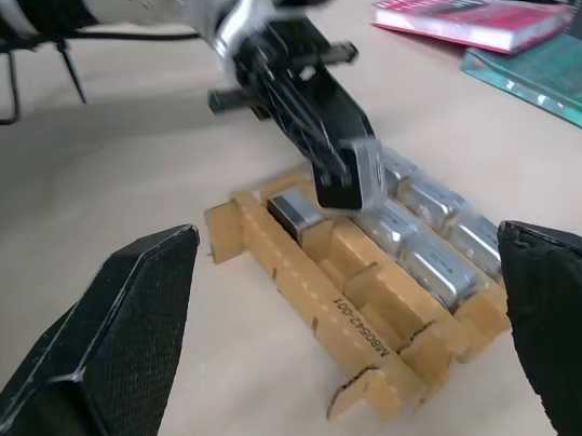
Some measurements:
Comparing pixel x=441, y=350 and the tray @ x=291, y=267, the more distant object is the tray @ x=291, y=267.
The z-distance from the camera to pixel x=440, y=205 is 291 mm.
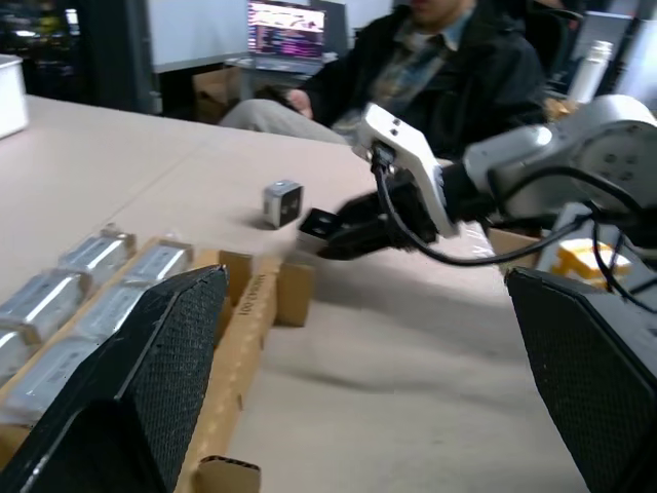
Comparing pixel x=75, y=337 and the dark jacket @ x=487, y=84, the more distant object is the dark jacket @ x=487, y=84.
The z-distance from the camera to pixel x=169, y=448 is 69 mm.
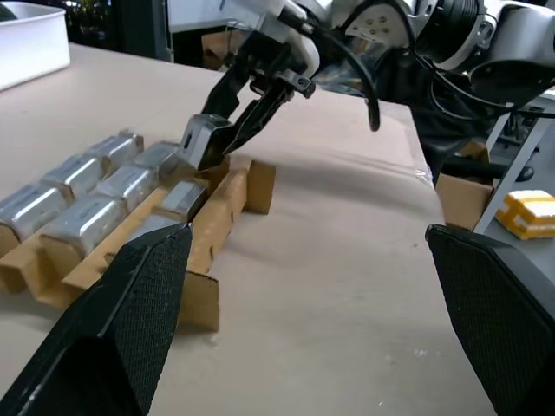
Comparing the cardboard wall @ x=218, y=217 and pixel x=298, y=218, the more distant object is pixel x=298, y=218.
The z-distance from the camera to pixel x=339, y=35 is 289 mm.
